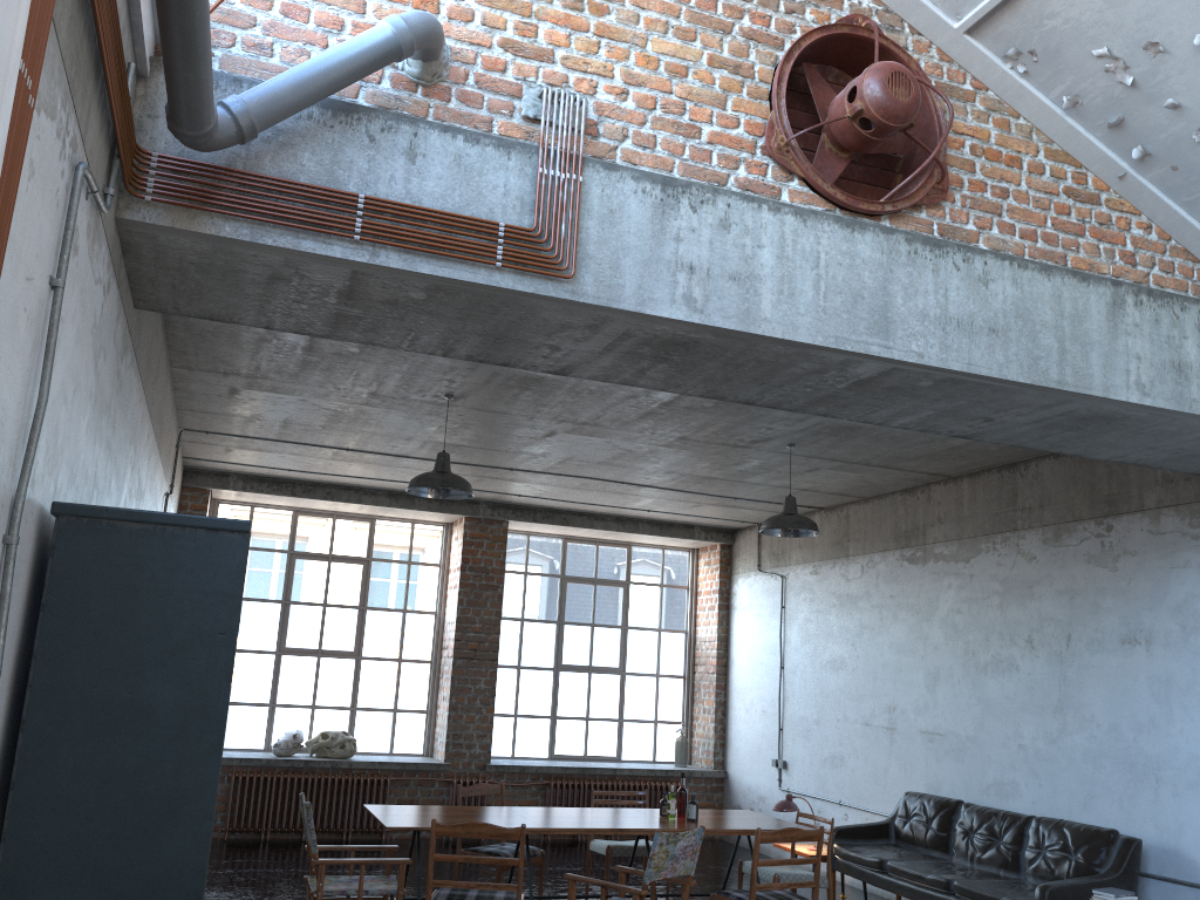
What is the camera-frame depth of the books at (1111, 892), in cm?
652.8
